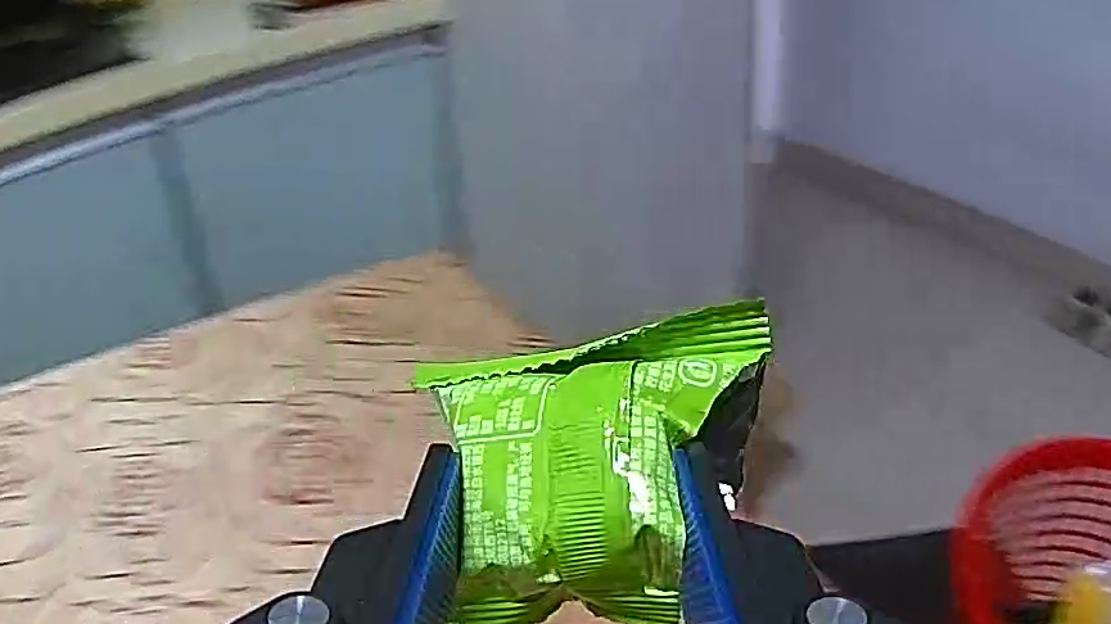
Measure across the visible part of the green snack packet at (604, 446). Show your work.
Actual size ≈ 4.5 cm
Opposite edges: (590, 343), (628, 623)
Size in pixels = √((628 - 590)² + (623 - 343)²) = 283 px
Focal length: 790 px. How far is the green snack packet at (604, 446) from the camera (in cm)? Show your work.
Depth = focal length × actual size / size in pixels = 790 × 4.5 / 283 = 12.6 cm
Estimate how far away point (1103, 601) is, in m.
0.301
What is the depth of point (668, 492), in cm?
10.7
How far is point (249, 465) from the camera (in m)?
0.389
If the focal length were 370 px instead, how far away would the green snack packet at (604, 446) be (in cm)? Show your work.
Depth = focal length × actual size / size in pixels = 370 × 4.5 / 283 = 5.9 cm
